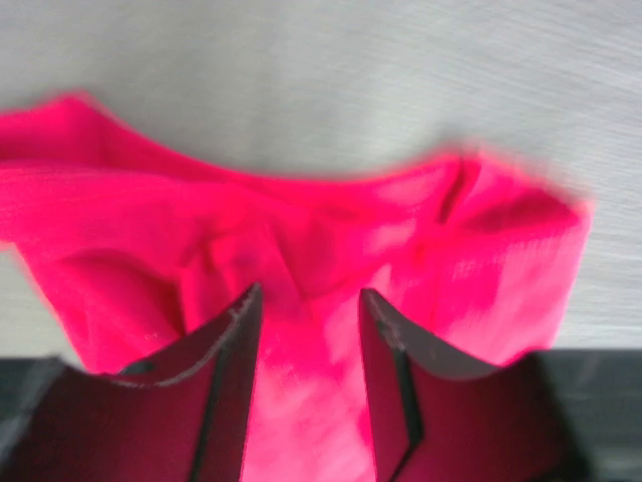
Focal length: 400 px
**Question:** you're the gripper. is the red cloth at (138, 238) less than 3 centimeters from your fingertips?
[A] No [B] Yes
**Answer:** A

